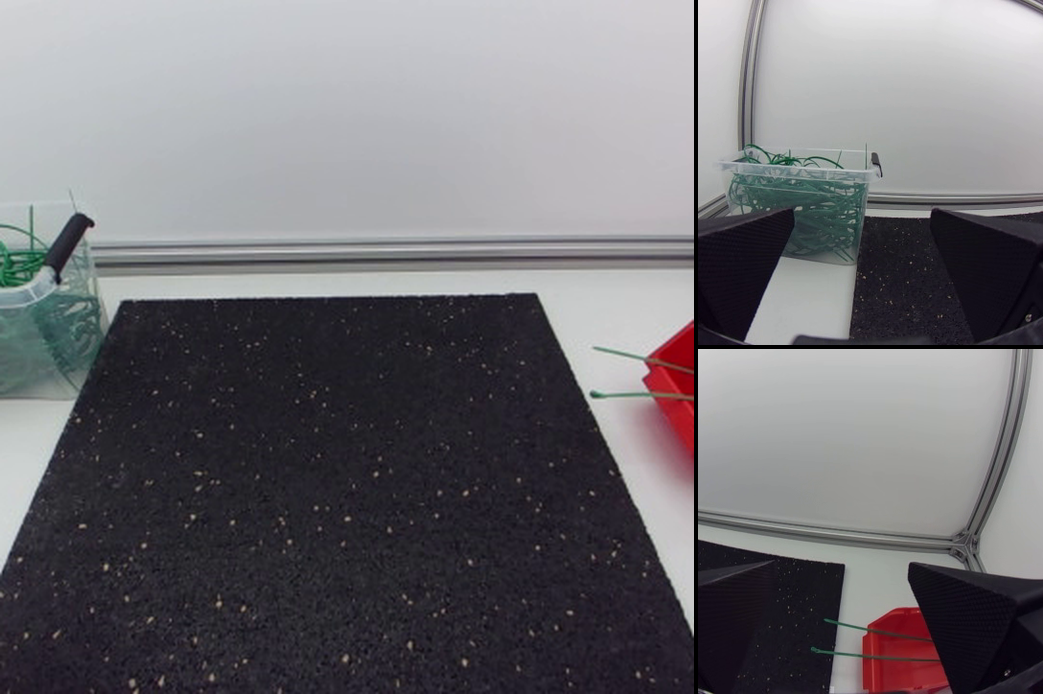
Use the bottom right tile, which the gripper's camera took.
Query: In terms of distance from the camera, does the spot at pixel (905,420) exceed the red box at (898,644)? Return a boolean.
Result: True
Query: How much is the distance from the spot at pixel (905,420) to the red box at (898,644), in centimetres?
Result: Straight line: 48.9 centimetres.
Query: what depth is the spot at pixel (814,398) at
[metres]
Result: Maybe 0.427 metres.
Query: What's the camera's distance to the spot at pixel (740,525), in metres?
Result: I'd say 0.584 metres.
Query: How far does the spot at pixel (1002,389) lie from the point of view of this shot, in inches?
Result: Depth: 15.5 inches.
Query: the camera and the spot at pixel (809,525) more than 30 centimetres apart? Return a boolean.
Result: True
